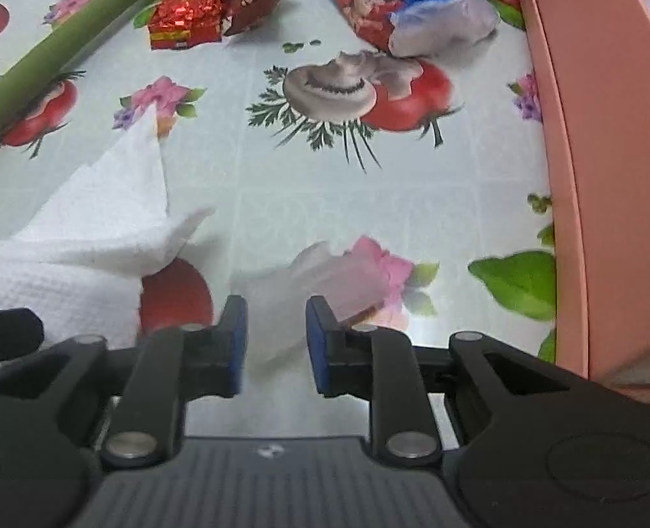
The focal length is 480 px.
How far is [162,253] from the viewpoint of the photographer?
0.679 feet

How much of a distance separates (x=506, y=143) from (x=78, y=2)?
0.37m

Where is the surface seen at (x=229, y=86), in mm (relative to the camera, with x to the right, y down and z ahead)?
(-59, -111, 281)

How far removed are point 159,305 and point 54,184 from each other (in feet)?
0.37

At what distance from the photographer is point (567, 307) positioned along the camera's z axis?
192mm

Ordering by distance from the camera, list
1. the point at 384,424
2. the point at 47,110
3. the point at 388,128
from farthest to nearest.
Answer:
the point at 47,110, the point at 388,128, the point at 384,424

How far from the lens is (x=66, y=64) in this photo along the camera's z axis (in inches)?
11.65

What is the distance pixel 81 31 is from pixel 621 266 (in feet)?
1.21

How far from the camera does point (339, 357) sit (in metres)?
0.11

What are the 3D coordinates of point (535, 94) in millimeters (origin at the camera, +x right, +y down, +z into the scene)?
(134, -100, 265)

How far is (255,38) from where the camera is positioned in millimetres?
301

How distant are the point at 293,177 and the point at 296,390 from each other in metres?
0.11

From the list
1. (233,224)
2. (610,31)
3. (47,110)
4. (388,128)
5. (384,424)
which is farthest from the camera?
(47,110)

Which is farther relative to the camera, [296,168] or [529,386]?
[296,168]

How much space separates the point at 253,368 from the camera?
0.670 feet

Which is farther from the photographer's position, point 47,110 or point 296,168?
point 47,110

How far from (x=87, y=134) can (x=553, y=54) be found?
290mm

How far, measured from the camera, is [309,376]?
0.20m

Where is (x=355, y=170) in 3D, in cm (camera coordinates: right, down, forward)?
(1.6, -4.9, 24.8)

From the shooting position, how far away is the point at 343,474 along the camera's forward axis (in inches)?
2.41

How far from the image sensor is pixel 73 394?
0.243 feet

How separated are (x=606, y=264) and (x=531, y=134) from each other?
0.390 feet

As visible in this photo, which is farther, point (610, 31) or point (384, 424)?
point (610, 31)
